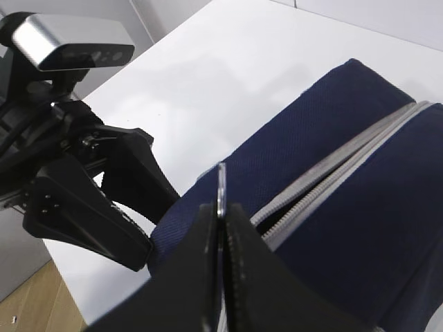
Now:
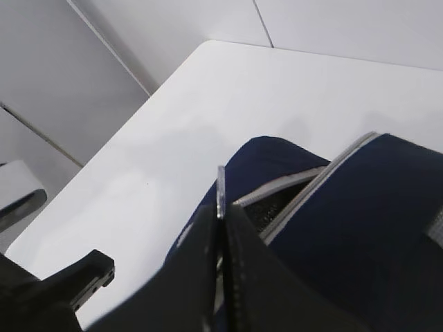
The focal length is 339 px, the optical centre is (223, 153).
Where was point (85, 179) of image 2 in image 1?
[95, 102]
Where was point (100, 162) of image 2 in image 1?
[111, 88]
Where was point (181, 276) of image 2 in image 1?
on the gripper
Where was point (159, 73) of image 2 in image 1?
[170, 17]
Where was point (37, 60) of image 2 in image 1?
out of view
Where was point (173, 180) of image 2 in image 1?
[186, 116]
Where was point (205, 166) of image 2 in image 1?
[219, 108]
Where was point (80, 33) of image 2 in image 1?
out of view
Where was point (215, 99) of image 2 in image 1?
[236, 48]
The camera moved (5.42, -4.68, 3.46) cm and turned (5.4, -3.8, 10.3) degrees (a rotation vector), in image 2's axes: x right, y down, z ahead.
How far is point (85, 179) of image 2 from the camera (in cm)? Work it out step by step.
In image 1: (95, 102)
Lens distortion: small
With the camera's turn undone = (95, 102) rotated by (-5.4, 3.8, -10.3) degrees = (117, 156)
Shift in x = 117 - 85 = 32 px
Pixels from centre = 117 - 223 = -106 px
Depth = (focal length · move right - pixels from centre · move ahead) / shift = (339 · 5.42 - (-106) · 3.46) / 32 = (1837.38 - (-366.76)) / 32 = 2204.14 / 32 = 68.9 cm
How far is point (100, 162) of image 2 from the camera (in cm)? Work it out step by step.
In image 1: (111, 88)
Lens distortion: small
With the camera's turn undone = (111, 88) rotated by (-5.4, 3.8, -10.3) degrees = (130, 140)
Shift in x = 130 - 100 = 30 px
Pixels from centre = 130 - 223 = -93 px
Depth = (focal length · move right - pixels from centre · move ahead) / shift = (339 · 5.42 - (-93) · 3.46) / 30 = (1837.38 - (-321.78)) / 30 = 2159.16 / 30 = 72.0 cm
